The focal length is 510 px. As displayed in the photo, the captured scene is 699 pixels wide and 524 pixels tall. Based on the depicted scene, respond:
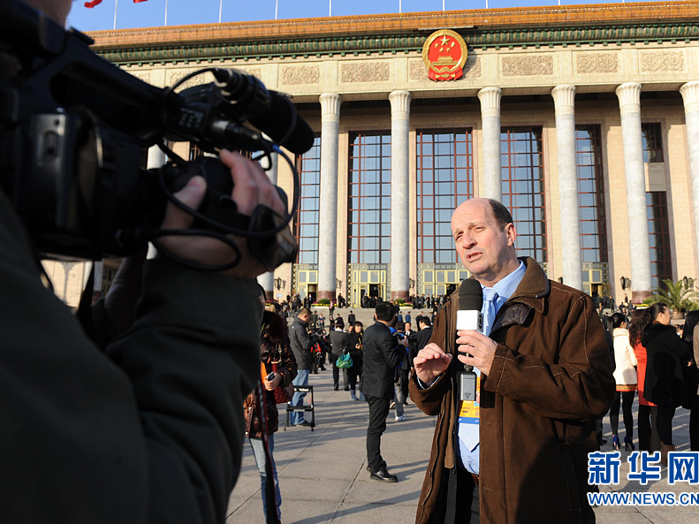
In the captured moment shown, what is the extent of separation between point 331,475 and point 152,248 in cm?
536

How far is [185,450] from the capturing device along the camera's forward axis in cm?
61

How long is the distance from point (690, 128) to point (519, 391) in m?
32.1

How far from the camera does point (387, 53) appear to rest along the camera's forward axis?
29715 mm

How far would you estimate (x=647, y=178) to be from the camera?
104 feet

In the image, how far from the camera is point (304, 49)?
98.2ft

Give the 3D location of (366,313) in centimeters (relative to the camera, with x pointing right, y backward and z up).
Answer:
(87, -2689, -268)

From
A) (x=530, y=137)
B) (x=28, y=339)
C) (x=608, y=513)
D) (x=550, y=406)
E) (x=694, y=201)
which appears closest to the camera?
(x=28, y=339)

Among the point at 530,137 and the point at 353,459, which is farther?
the point at 530,137

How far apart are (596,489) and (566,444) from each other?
114 inches

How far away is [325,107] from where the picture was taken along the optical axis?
98.2 ft

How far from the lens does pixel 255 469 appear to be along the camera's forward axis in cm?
602

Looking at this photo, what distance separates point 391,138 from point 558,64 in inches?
422

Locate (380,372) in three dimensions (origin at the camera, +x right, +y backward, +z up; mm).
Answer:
(394, -6585, -1413)

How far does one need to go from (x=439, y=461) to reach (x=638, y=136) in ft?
100

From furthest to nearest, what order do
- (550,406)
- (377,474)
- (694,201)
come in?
1. (694,201)
2. (377,474)
3. (550,406)

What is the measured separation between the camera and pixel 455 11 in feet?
96.5

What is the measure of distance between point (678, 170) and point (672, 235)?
396 centimetres

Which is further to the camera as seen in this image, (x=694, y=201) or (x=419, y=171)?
(x=419, y=171)

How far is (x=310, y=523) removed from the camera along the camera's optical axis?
4248mm

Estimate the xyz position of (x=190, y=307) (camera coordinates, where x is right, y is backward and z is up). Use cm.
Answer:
(-22, -70, -6)

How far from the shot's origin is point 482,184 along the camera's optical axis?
31055 mm
